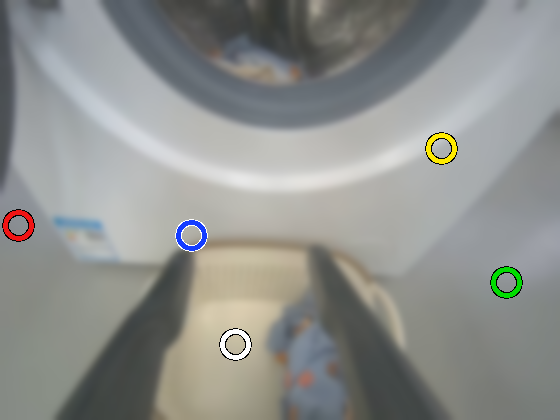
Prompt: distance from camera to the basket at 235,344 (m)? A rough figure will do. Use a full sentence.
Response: The basket at 235,344 sits 0.44 m from the camera.

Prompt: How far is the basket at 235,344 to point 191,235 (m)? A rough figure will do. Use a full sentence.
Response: The basket at 235,344 and point 191,235 are 0.19 m apart.

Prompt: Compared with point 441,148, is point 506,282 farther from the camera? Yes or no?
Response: yes

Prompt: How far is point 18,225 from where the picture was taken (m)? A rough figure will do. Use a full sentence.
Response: Point 18,225 sits 0.51 m from the camera.

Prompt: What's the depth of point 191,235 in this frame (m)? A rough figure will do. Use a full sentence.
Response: Point 191,235 appears at a camera distance of 0.42 m.

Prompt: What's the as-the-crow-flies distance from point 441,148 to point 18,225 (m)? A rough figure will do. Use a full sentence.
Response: The 3D distance between point 441,148 and point 18,225 comes to 0.72 m.

